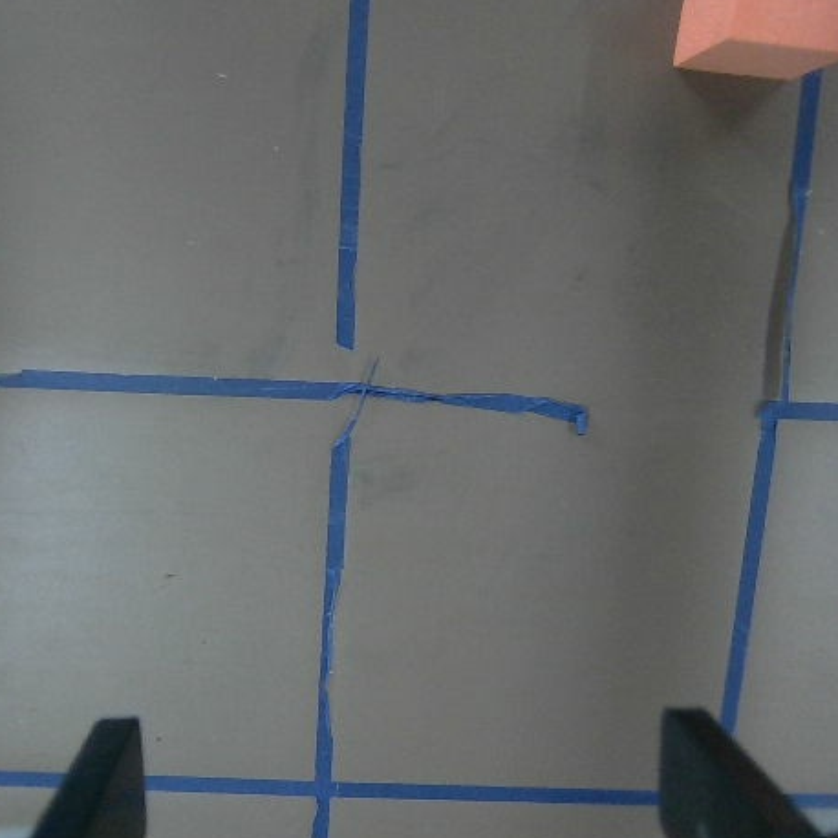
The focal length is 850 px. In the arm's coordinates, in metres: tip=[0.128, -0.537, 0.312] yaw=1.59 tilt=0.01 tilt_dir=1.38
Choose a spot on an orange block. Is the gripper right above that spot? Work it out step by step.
Orange block: pixel (778, 32)
Spot straight below the gripper: (352, 471)
Offset right in the picture ≈ 0.194 m
Offset up in the picture ≈ 0.204 m
Picture right, in the arm's axes = (cos(yaw), sin(yaw)) = (cos(1.59), sin(1.59)) = (-0.019, 1.000)
Picture up, in the arm's axes = (-sin(yaw), cos(yaw)) = (-1.000, -0.019)
Move = offset right × picture right + offset up × picture up = 0.194 × (-0.019, 1.000) + 0.204 × (-1.000, -0.019) = (-0.208, 0.190) m
New position = tip + move = (0.128, -0.537) + (-0.208, 0.190) = (-0.080, -0.347) m
Distance to move = √((-0.208)² + 0.190²) = 0.282 m
Lined up (within 0.02 m)? 0.282 ≥ 0.02, so no
